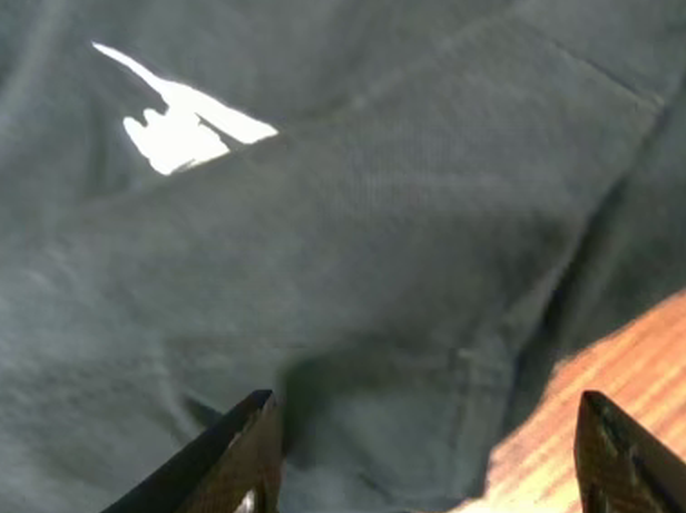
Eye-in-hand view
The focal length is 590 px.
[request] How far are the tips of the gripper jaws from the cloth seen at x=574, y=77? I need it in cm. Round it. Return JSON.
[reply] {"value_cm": 7}
